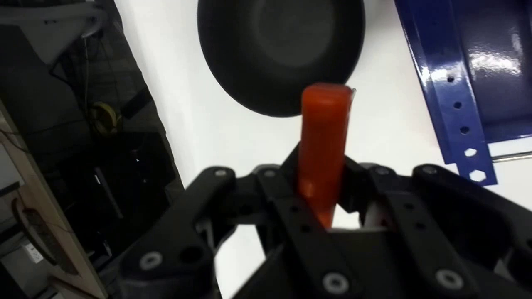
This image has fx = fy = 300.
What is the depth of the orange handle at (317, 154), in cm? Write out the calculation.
True size ≈ 2.1 cm
Edges: (298, 152), (344, 158)
Apparent size = √((344 - 298)² + (158 - 152)²) = 46 px
Depth = focal length · true size / apparent size = 300 · 2.1 / 46 = 13.7 cm
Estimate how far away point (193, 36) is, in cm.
42.8
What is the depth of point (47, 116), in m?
1.814
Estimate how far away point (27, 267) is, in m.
1.855
